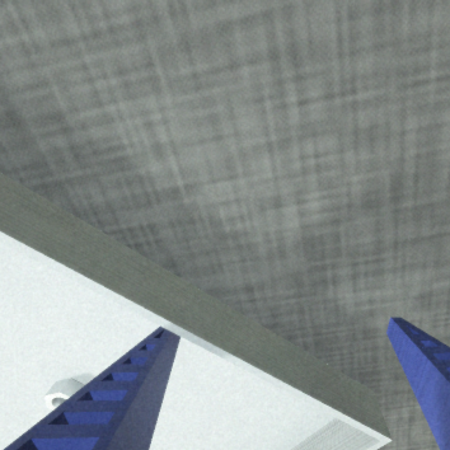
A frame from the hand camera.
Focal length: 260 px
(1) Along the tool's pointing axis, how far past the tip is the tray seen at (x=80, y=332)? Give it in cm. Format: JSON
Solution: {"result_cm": 0.9}
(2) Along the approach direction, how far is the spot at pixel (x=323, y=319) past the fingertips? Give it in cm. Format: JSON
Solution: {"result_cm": 1.0}
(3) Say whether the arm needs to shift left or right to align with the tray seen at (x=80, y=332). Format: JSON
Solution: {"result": "left"}
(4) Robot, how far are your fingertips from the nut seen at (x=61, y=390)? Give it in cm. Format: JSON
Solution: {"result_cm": 12.0}
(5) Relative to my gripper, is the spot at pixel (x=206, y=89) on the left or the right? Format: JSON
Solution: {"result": "left"}
